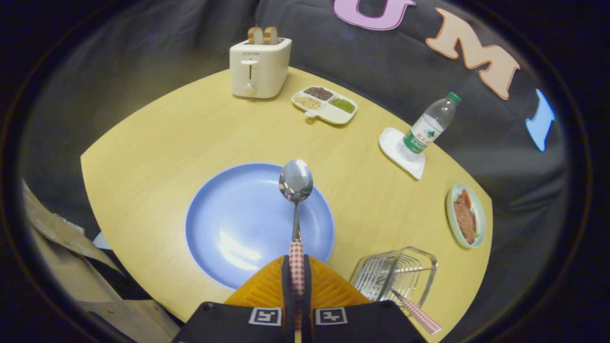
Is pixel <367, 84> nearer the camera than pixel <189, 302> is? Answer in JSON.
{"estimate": false}

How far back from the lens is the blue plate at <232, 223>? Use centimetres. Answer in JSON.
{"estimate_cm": 25}

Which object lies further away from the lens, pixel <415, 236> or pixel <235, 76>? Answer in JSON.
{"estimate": "pixel <235, 76>"}

